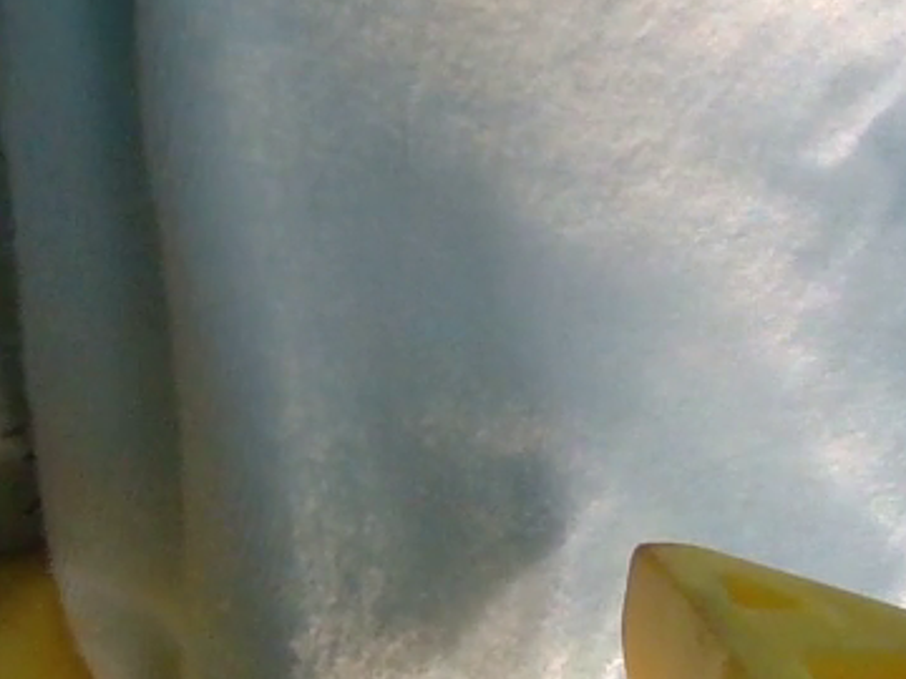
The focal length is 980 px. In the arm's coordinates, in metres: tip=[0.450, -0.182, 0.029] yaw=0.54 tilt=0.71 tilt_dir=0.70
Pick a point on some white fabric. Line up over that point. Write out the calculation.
White fabric: at (559, 61)
Spot straight below the gripper: (358, 594)
Offset right in the image: about 0.032 m
Offset up in the image: about 0.046 m
Image right, in the arm's axes = (cos(yaw), sin(yaw)) = (cos(0.54), sin(0.54)) = (0.858, 0.514)
Image up, in the arm's axes = (-sin(yaw), cos(yaw)) = (-0.514, 0.858)
Move = offset right * image right + offset up * image up = 0.032 * (0.858, 0.514) + 0.046 * (-0.514, 0.858) = (0.004, 0.056) m
Goal = tip + move = (0.450, -0.182) + (0.004, 0.056) = (0.454, -0.126) m
Length of the move = sqrt(0.004^2 + 0.056^2) = 0.056 m
Lined up before the move (within 0.02 m)? 0.056 >= 0.02, so no
